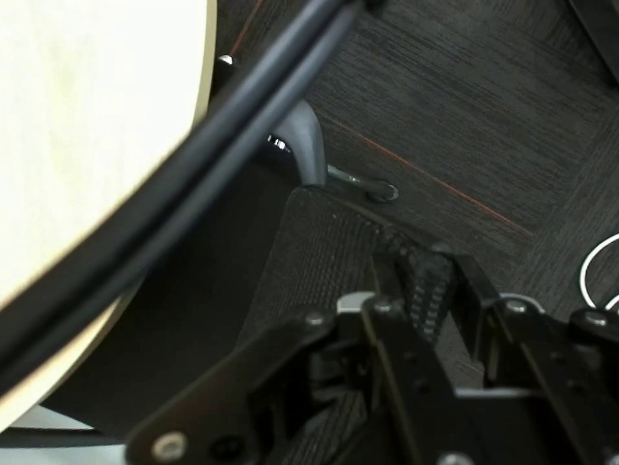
Is the spot at [567, 375] nearer than 200 millimeters to the camera or not?
(1) No
(2) Yes
Answer: (2) Yes
Tell me how far it is between the spot at [360, 59] and the spot at [1, 294].
(1) 423 millimeters
(2) 860 millimeters
Answer: (2) 860 millimeters
Which is nearest the camera out of the spot at [309, 101] and the spot at [1, 294]?
(1) the spot at [309, 101]
(2) the spot at [1, 294]
Answer: (2) the spot at [1, 294]
How distant is the spot at [0, 114] from the spot at [489, 125]?
(1) 4710 millimeters
(2) 927 millimeters
(3) 2739 millimeters
(4) 1593 millimeters
Answer: (2) 927 millimeters
Based on this photo, what's the distance between the spot at [309, 101] and the spot at [503, 168]?
(1) 226 millimeters
(2) 463 millimeters
Answer: (2) 463 millimeters
Depth reading at the spot at [0, 114]?
(1) 1675 millimeters
(2) 3481 millimeters
(3) 388 millimeters
(4) 806 millimeters
Answer: (3) 388 millimeters
